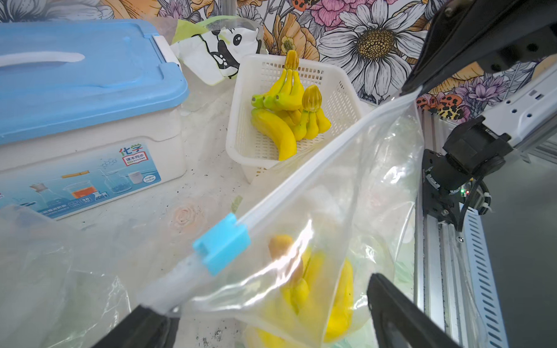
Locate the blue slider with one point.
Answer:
(222, 243)

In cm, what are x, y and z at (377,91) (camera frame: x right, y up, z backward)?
(34.3, 27.1, -72.1)

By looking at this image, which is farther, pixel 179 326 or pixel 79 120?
pixel 179 326

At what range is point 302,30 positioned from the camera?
70.2cm

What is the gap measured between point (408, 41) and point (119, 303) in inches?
33.48

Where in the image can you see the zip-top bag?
(341, 215)

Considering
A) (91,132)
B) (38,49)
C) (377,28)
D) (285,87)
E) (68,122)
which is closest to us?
(68,122)

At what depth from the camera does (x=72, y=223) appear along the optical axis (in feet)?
1.061

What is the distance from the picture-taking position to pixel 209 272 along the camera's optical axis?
6.8 cm

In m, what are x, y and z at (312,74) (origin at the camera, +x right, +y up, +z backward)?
(0.090, 0.250, -0.554)

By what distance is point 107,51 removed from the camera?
299mm

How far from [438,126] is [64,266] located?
3.031 feet

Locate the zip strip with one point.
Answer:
(289, 183)

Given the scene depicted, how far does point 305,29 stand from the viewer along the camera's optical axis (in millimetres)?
697

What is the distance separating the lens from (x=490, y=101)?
2.021ft

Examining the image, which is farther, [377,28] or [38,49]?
[377,28]

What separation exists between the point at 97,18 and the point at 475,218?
90.0 centimetres

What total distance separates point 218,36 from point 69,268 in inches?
21.18

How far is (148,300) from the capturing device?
73 millimetres

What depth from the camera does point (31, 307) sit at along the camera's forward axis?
0.260m
